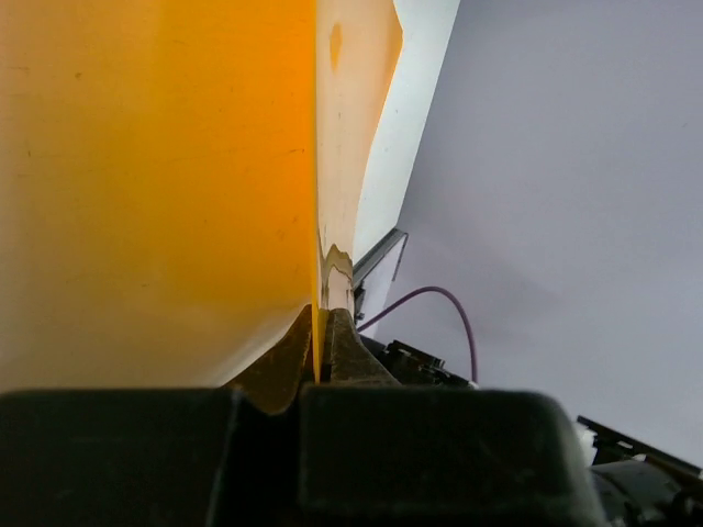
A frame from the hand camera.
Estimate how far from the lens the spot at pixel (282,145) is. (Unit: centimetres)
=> Around 24.3 cm
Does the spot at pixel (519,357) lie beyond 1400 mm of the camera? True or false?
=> False
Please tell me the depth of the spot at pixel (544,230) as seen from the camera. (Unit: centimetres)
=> Around 62.4 cm
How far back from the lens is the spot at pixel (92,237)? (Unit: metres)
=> Around 0.147 m
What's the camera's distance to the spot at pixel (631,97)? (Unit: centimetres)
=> Around 52.3 cm
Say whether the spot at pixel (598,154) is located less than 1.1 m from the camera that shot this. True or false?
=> True
